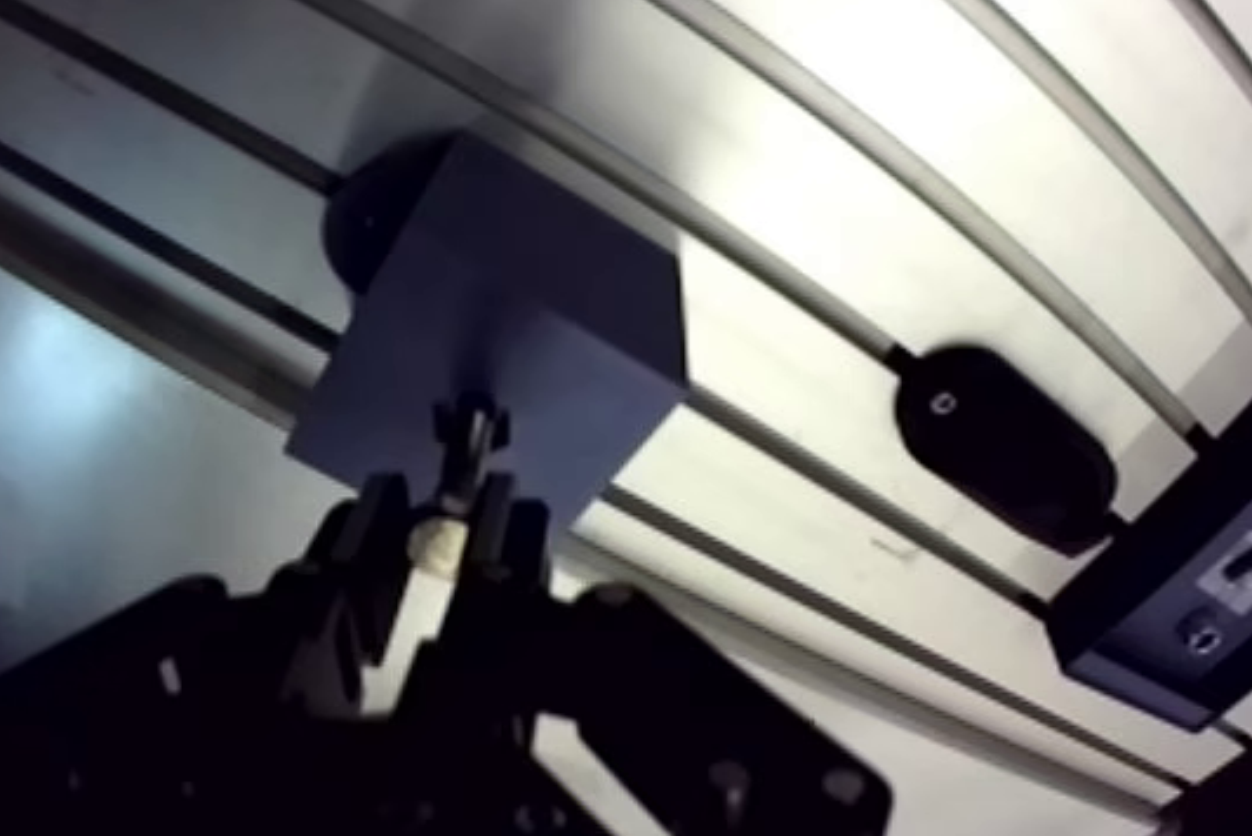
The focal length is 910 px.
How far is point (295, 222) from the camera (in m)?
0.260
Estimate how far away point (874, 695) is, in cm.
37.2
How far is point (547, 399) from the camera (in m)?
0.209
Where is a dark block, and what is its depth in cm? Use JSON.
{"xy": [518, 307], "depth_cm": 19.6}
